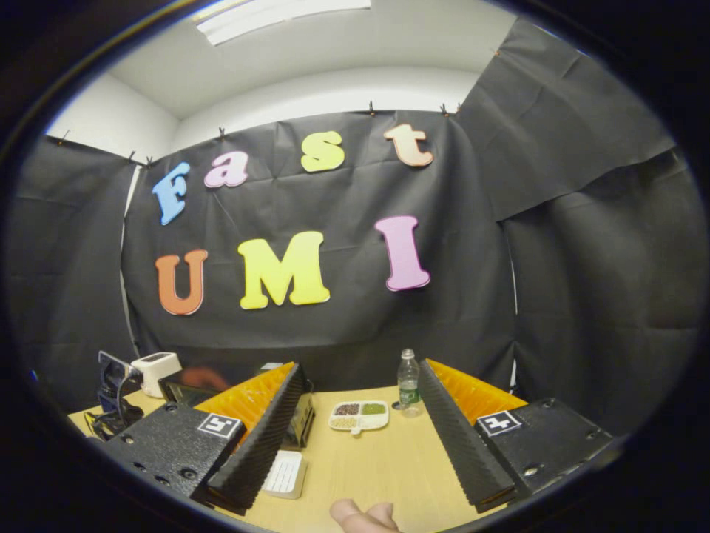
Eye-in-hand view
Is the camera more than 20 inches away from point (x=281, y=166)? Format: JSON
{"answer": true}
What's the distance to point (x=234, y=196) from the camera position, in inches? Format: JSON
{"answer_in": 35.7}
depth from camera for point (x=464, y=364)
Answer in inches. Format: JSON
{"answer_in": 33.7}
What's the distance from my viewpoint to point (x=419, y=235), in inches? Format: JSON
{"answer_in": 36.3}
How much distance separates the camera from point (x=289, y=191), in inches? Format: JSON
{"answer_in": 36.6}
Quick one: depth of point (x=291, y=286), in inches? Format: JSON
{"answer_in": 35.3}
